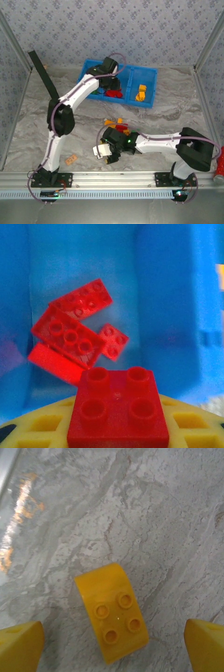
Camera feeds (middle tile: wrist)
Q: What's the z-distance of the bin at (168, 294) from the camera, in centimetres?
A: 16.3 cm
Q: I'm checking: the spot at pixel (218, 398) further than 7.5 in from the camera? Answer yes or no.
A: yes
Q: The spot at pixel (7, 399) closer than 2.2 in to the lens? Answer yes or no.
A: no
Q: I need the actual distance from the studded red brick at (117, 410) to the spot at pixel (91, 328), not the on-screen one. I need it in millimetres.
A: 159 mm
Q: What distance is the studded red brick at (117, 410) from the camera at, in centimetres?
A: 6.6 cm
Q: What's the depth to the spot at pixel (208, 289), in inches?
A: 5.1 in
